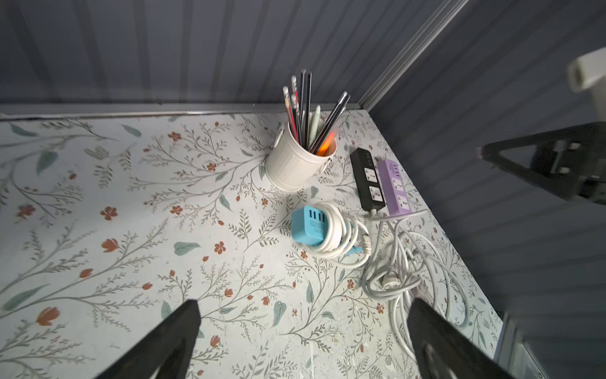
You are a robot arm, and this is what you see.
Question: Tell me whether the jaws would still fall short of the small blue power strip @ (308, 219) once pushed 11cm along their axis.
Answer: yes

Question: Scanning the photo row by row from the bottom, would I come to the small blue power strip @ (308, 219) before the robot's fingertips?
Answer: No.

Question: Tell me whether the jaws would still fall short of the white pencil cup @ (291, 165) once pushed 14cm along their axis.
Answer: yes

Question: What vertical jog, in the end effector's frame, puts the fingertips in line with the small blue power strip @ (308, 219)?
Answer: Move 10.0cm down.

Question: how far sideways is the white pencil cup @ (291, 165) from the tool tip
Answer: 1.9cm left, more or less.

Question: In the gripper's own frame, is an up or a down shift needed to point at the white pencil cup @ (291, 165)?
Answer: You'd move down.

